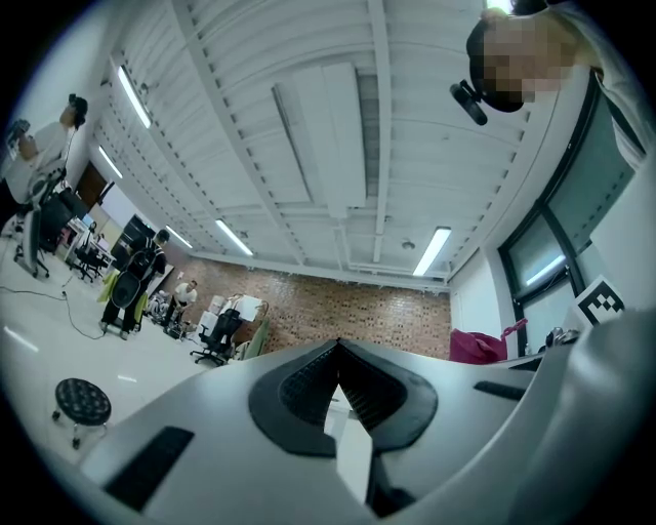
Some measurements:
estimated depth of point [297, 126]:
1.15 m
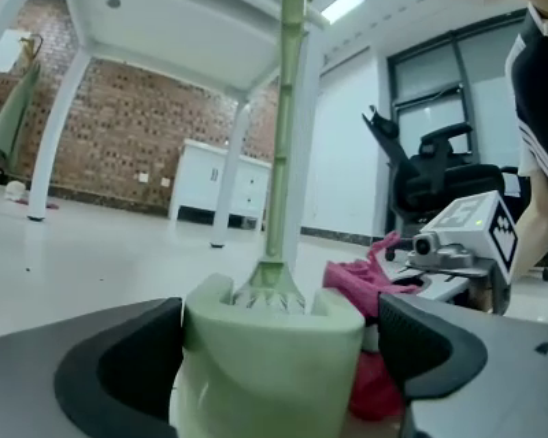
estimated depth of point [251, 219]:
2.43 m
